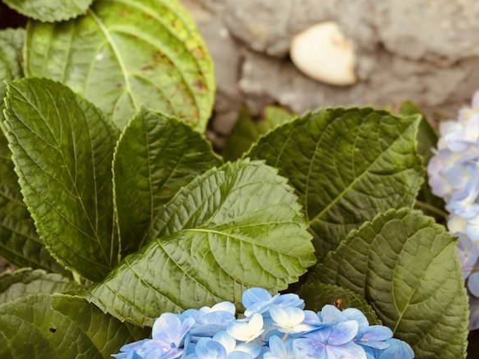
Operator: Would you say the gray rock at (387, 14) sits under 200 cm away from the camera?
Robot: Yes.
Operator: camera distance: the spot at pixel (265, 266) less than the white stone?
Robot: Yes.
Operator: How far is it from the white stone at (324, 54) over to the gray rock at (387, 14)?
Robot: 4.4 cm.
Operator: The spot at pixel (134, 83) closer than the spot at pixel (181, 343)?
Robot: No.
Operator: Looking at this photo, what's the depth of the spot at pixel (354, 178)?
Robot: 66.9 cm.
Operator: How far off is the spot at pixel (354, 178) from the spot at pixel (265, 266)?
Robot: 8.6 cm.
Operator: Roughly how far is the spot at pixel (134, 83) from the spot at pixel (181, 343) in the actual scene?
Robot: 20.4 cm.
